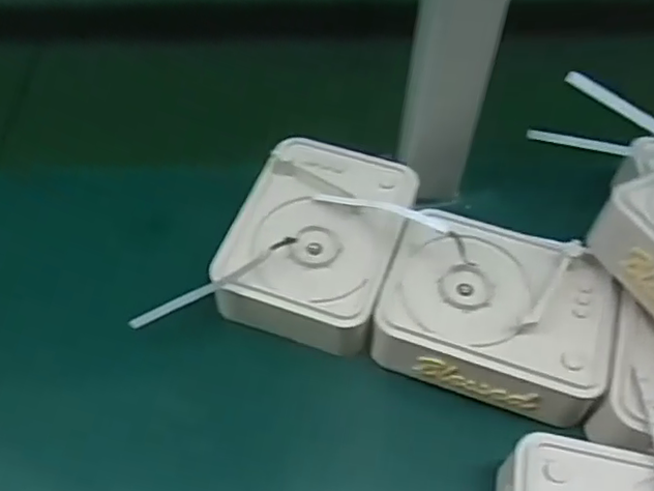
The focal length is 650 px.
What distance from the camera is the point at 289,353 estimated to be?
42.0 centimetres

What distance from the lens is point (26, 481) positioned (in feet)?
1.19

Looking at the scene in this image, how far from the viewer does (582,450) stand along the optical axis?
0.32 m

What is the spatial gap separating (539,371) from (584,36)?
42.5 centimetres

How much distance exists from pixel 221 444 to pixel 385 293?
0.14 m

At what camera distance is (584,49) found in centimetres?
64.0

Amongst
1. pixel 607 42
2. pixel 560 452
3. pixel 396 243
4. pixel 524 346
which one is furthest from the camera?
pixel 607 42

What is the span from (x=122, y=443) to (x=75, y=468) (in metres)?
0.03

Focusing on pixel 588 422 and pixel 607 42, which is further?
pixel 607 42

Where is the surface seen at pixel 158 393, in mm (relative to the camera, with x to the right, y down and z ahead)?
(-106, 93, 409)

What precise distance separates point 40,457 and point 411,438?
0.701 feet

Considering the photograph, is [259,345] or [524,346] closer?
[524,346]

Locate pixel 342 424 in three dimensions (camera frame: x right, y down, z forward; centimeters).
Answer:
(0.9, 10.9, 39.8)

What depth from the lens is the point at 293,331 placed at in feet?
1.27

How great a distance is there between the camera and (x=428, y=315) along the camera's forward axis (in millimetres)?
367

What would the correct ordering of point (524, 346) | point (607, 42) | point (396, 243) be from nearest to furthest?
1. point (524, 346)
2. point (396, 243)
3. point (607, 42)

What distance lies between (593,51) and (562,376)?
408 millimetres

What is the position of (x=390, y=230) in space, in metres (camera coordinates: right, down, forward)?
(0.039, -0.009, 0.399)

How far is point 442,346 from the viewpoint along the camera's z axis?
14.23 inches

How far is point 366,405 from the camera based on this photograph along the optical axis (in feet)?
1.30

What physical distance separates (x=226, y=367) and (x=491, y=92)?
0.43 metres

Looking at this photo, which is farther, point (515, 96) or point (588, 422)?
point (515, 96)

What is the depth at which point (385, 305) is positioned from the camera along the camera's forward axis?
371 mm
